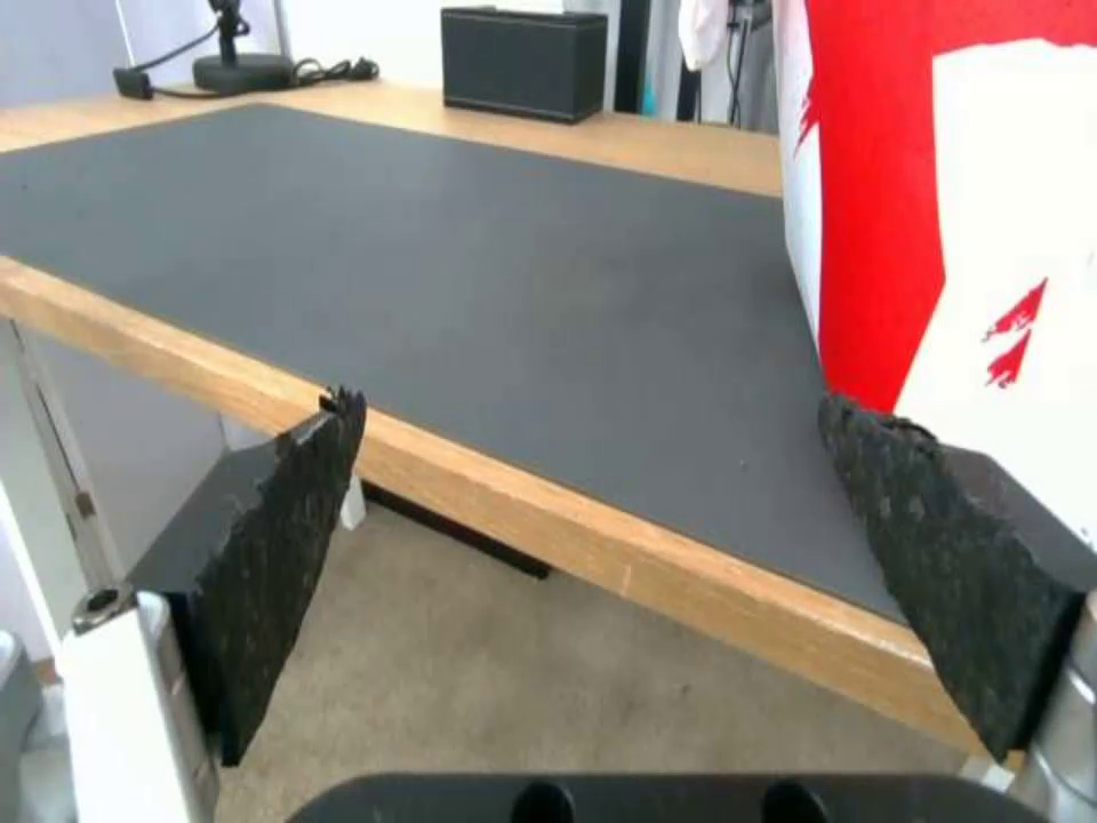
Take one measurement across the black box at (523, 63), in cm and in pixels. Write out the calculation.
Actual size ~ 22.8 cm
Endpoints: (443, 59), (605, 69)
Size in the image = sqrt((605 - 443)**2 + (69 - 59)**2) = 162 px
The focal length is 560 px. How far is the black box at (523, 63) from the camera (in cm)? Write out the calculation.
Depth = focal length * actual size / size in the image = 560 * 22.8 / 162 = 78.8 cm
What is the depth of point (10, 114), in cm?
68.3
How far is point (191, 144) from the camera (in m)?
0.62
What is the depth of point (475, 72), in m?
0.77
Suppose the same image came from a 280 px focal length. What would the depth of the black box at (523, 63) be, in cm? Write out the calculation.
Depth = focal length * actual size / size in the image = 280 * 22.8 / 162 = 39.4 cm
